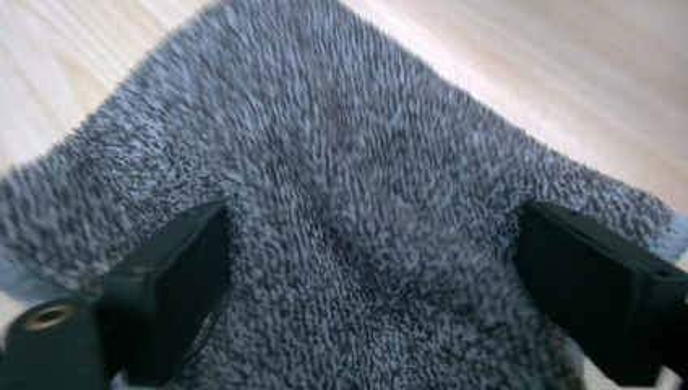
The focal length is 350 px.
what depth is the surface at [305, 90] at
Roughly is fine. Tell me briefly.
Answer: Close to 11 cm.
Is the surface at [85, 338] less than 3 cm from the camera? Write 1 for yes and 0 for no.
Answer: 0
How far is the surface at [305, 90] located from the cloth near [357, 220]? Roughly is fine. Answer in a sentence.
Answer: It's about 4 cm.
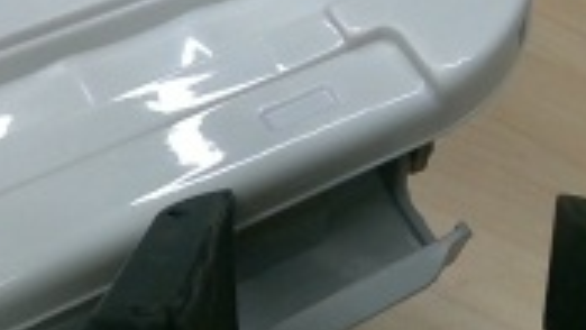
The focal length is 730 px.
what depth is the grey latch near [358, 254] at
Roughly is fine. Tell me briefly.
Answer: Close to 12 cm.
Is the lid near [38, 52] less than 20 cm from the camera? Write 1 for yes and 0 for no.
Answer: 1
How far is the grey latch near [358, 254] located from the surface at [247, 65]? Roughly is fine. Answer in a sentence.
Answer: It's about 4 cm.
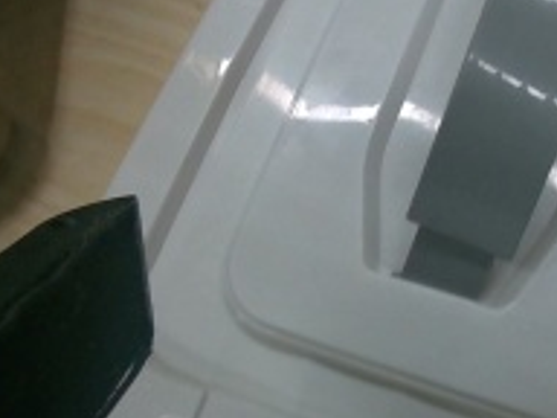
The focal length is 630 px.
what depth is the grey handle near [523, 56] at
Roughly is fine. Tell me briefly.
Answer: Close to 12 cm.
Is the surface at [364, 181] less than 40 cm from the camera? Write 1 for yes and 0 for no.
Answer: 1
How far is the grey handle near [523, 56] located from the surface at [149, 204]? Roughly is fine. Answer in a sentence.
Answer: It's about 10 cm.
